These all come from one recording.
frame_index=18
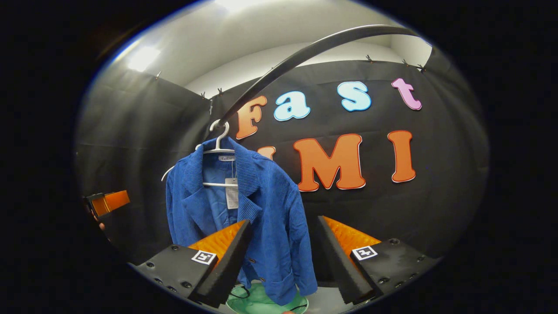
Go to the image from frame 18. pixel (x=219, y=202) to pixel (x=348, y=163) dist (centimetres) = 58.0
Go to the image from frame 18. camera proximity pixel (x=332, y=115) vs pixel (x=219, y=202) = pixel (x=219, y=202)
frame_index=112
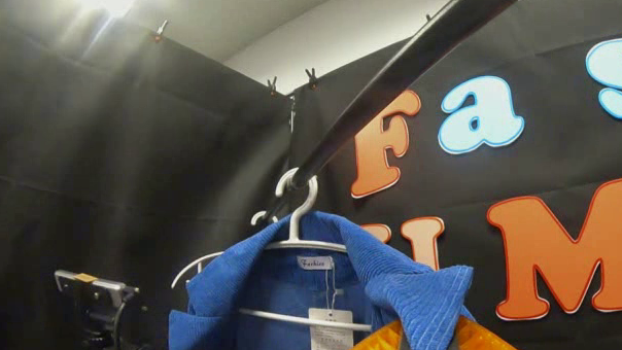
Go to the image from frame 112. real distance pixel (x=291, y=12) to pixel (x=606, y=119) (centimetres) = 229.3
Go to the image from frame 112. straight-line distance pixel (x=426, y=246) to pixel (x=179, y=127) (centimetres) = 86.7
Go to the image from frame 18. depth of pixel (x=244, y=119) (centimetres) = 91.1
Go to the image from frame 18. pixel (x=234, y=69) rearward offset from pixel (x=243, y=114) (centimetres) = 63.0
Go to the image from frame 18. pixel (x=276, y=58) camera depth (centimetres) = 131.7
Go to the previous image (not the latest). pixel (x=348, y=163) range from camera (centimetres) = 62.5
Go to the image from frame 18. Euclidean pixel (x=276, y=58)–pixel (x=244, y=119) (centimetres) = 120.8
